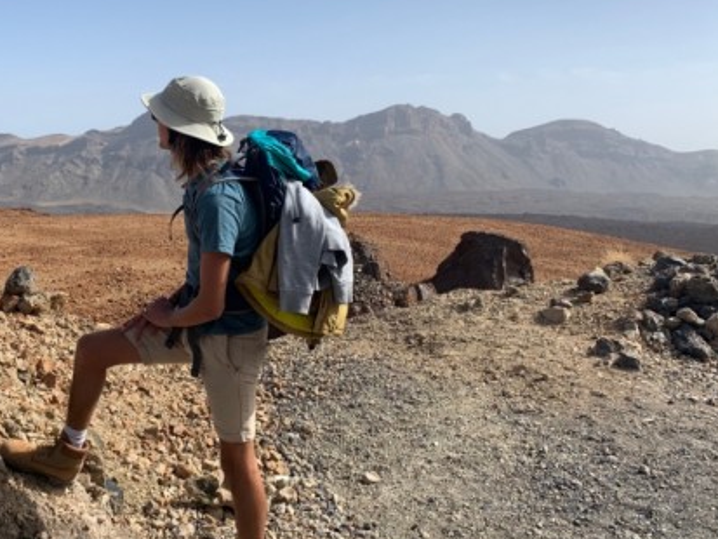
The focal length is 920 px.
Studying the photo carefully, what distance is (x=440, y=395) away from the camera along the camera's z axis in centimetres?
627

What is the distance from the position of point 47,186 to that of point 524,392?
7589 centimetres

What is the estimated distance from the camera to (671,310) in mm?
8452

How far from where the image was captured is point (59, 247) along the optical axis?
1551cm

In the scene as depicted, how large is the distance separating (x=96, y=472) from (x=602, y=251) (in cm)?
1928

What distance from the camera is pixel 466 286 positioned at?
10844mm

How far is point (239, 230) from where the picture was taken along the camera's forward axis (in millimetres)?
2514

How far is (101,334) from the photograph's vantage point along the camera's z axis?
9.04ft

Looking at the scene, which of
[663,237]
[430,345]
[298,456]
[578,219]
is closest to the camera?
[298,456]

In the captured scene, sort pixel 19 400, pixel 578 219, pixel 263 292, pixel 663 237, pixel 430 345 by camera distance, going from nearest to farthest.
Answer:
1. pixel 263 292
2. pixel 19 400
3. pixel 430 345
4. pixel 663 237
5. pixel 578 219

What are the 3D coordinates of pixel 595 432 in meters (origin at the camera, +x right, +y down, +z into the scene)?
(1.40, 0.97, 5.72)

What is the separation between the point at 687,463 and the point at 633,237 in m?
29.2

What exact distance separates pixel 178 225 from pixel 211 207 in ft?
67.6

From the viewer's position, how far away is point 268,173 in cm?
259

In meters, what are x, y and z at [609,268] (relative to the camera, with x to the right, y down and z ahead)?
(2.75, -0.01, 10.56)

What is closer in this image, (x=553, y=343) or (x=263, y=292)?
(x=263, y=292)

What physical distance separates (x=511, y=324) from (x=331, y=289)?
227 inches

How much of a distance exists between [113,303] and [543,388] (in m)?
5.35

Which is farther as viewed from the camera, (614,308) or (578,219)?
(578,219)

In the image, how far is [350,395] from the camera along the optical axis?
6.07 meters

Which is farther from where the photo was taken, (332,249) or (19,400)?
(19,400)

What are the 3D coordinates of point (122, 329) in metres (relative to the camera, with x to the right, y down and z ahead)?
(-0.72, 0.18, 2.74)

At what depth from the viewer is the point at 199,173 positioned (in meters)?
2.62
